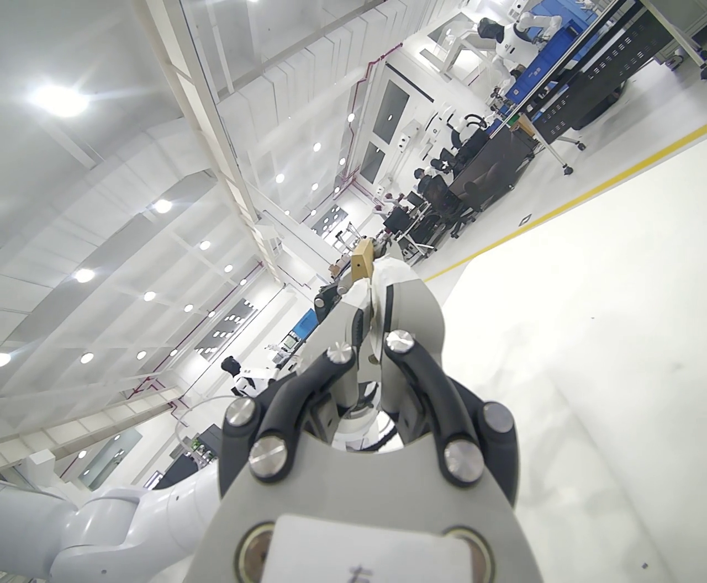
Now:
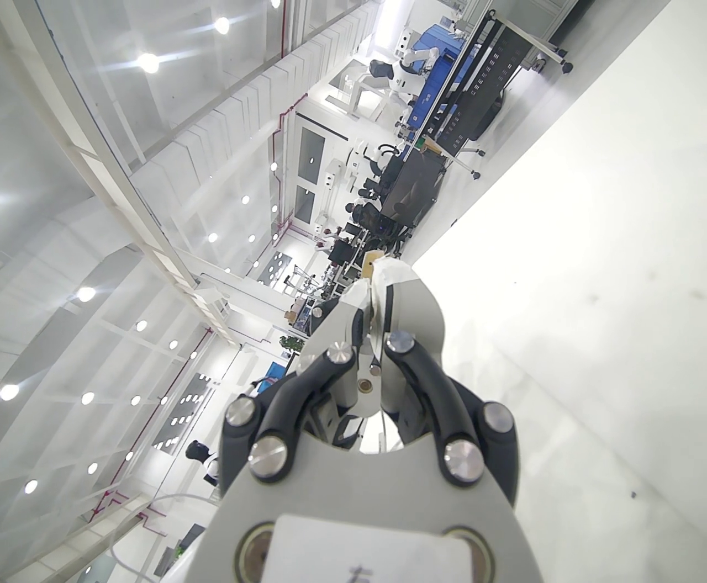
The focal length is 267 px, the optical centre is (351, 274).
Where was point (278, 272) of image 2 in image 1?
[331, 225]
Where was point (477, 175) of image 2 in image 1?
[569, 171]
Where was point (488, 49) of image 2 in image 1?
[620, 31]
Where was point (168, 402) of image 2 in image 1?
[215, 316]
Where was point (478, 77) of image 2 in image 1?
[601, 59]
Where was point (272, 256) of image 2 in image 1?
[329, 208]
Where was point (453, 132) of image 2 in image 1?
[555, 116]
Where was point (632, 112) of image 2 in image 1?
out of view
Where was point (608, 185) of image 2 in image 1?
out of view
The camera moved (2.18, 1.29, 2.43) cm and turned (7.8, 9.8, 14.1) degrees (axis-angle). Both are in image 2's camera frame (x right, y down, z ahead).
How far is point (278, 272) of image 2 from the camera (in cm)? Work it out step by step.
Same point in image 1: (331, 225)
Lens distortion: small
With the camera's turn undone = (331, 225) rotated by (-7.8, -9.8, -14.1) degrees = (278, 273)
Shift in y = 273 - 272 = 1 px, too small to triangulate
Depth by eye ≈ 563.6 cm
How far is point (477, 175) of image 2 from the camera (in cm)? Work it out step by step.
Same point in image 1: (569, 171)
Lens distortion: too large to triangulate
Depth by eye ≈ 248.6 cm
